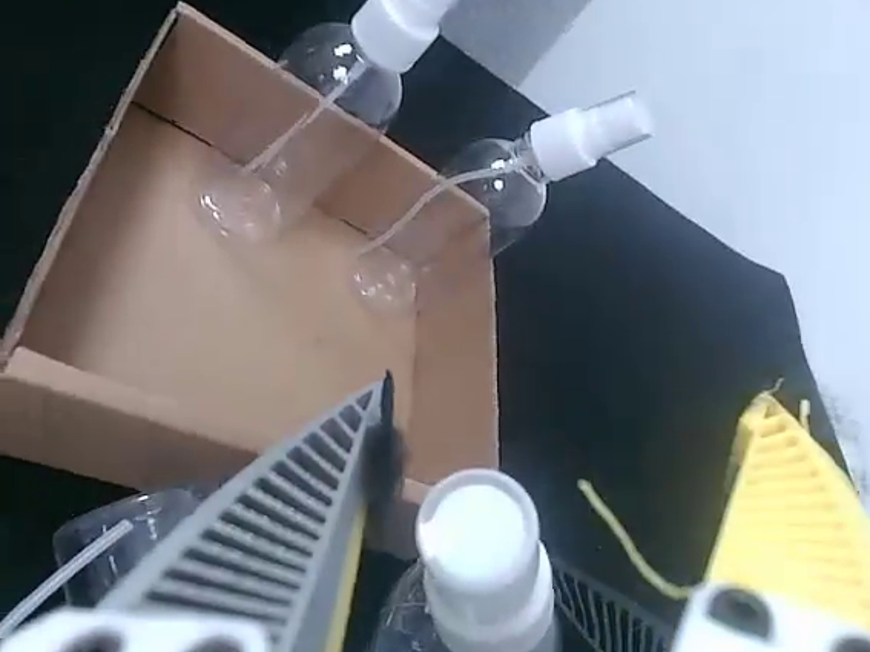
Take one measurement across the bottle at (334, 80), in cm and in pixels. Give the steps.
Actual size ≈ 4.5 cm
Edge pixels: (286, 51), (393, 116)
Size in pixels = √((393 - 286)² + (116 - 51)²) = 125 px
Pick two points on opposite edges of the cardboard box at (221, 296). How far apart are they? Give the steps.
Actual size ≈ 16.5 cm
Edge pixels: (61, 211), (496, 442)
Size in pixels = √((496 - 61)² + (442 - 211)²) = 493 px
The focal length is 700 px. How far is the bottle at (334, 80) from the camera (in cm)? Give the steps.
Distance from the camera = focal length · actual size / size in pixels = 700 · 4.5 / 125 = 25.2 cm
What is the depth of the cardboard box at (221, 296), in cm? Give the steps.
Distance from the camera = focal length · actual size / size in pixels = 700 · 16.5 / 493 = 23.4 cm
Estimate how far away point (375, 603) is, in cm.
25.2
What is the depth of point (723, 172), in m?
0.791
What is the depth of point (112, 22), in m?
0.305
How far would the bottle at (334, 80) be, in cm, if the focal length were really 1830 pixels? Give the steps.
Distance from the camera = focal length · actual size / size in pixels = 1830 · 4.5 / 125 = 65.9 cm
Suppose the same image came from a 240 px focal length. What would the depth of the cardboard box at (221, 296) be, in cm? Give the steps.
Distance from the camera = focal length · actual size / size in pixels = 240 · 16.5 / 493 = 8.0 cm
